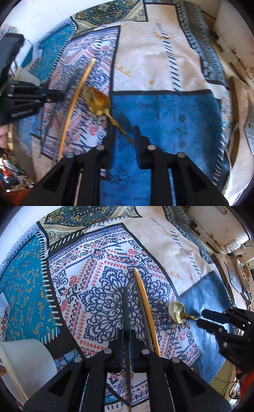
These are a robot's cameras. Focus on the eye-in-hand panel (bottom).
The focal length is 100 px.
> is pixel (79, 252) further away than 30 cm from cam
no
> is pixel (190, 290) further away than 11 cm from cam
yes
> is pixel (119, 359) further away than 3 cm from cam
yes
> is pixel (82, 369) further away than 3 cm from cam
yes
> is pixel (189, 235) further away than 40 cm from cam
no
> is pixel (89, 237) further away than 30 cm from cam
no
